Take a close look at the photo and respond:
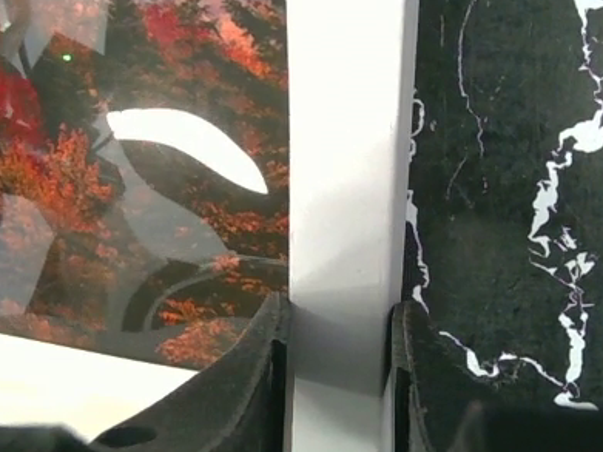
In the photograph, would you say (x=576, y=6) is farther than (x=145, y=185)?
No

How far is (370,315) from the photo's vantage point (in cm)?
14.4

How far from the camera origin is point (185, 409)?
0.086 metres

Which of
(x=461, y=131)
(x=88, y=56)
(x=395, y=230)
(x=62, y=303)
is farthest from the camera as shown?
(x=62, y=303)

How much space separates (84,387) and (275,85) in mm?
151

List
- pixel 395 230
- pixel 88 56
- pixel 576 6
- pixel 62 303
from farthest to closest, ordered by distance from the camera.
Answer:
pixel 62 303
pixel 88 56
pixel 576 6
pixel 395 230

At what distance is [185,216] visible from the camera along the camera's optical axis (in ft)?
0.721

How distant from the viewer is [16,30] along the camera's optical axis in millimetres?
210

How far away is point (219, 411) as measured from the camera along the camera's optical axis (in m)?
0.085

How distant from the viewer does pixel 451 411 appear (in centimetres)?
8.1

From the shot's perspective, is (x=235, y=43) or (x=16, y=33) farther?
(x=16, y=33)

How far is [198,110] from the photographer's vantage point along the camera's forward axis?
202 millimetres

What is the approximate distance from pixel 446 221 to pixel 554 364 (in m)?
0.060

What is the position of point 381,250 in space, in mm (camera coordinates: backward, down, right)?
(-138, 5, 17)

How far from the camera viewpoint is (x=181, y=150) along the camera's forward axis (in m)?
0.210

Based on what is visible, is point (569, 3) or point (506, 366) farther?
point (506, 366)

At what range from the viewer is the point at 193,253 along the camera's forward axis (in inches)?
8.87

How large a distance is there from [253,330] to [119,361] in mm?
152

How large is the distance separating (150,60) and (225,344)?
3.87 inches

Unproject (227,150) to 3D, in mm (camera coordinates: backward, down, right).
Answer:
(-204, -22, -21)

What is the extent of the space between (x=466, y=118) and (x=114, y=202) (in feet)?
0.385

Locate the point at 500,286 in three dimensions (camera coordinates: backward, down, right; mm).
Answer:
(-199, 18, 61)

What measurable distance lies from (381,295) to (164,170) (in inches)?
3.93
